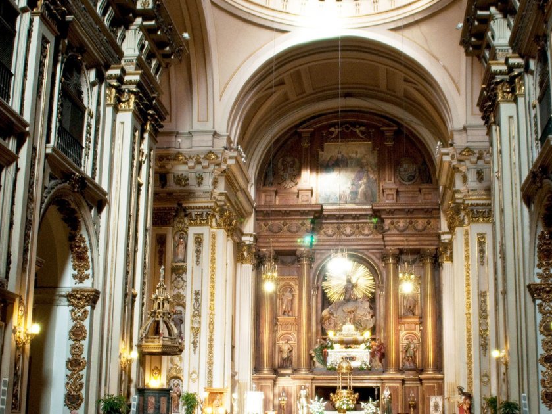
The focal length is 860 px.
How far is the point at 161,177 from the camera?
26201 mm

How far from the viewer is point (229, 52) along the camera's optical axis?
89.4 ft

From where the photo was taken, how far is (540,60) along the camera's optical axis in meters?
15.9

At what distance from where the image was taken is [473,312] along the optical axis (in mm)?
25166

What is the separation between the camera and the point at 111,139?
1742 cm

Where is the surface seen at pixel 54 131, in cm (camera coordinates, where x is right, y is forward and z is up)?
(-374, 1477, 127)

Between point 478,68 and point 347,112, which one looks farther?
point 347,112

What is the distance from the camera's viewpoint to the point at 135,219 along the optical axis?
1831 centimetres

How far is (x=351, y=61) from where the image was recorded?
29.6 meters

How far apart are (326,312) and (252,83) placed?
32.5 feet

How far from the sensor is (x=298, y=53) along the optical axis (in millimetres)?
28516

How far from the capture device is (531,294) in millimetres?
15835

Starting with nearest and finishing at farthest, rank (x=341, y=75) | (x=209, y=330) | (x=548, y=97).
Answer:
1. (x=548, y=97)
2. (x=209, y=330)
3. (x=341, y=75)

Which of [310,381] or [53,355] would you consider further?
[310,381]

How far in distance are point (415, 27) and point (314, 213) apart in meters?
8.95

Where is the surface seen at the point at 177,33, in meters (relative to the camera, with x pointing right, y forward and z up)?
(-2.29, 20.15, 4.03)

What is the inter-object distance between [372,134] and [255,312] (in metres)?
8.45

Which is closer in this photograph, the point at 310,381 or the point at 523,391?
the point at 523,391

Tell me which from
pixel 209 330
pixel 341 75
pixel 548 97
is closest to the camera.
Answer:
pixel 548 97

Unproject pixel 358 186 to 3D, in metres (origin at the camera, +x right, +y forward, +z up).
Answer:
(3.26, 34.03, 0.82)

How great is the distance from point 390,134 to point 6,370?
76.3ft

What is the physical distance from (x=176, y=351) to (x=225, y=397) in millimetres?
6714

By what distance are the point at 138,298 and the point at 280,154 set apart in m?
16.9
